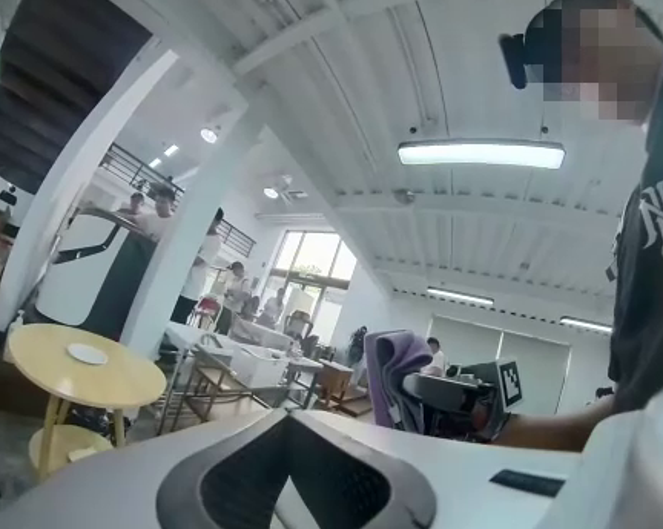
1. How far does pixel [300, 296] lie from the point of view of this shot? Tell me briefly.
Along the camera's viewing axis, pixel [300, 296] is 542.6 cm out.
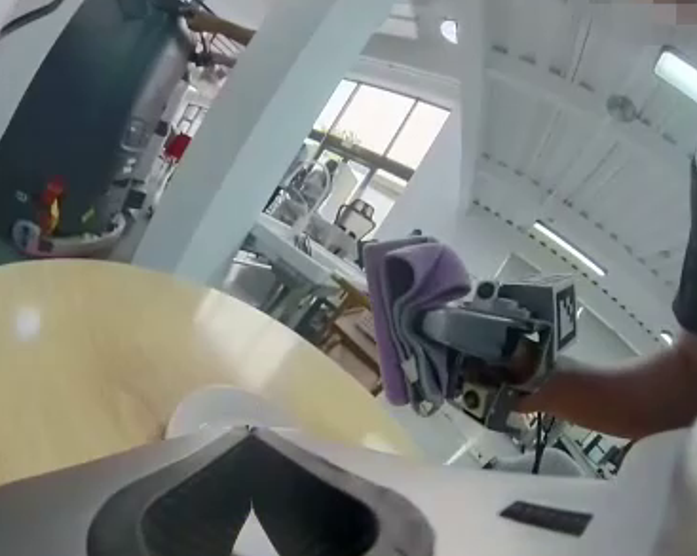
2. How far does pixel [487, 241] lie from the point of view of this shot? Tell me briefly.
Along the camera's viewing axis, pixel [487, 241] is 528.9 cm out.
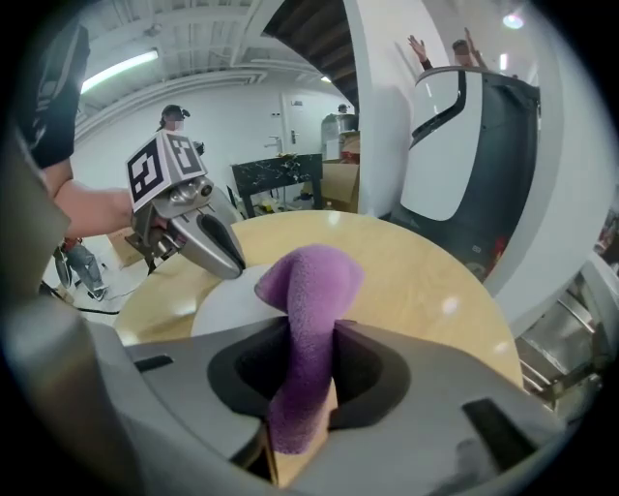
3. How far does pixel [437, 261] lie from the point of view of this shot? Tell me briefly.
Along the camera's viewing axis, pixel [437, 261] is 20.4 cm out.
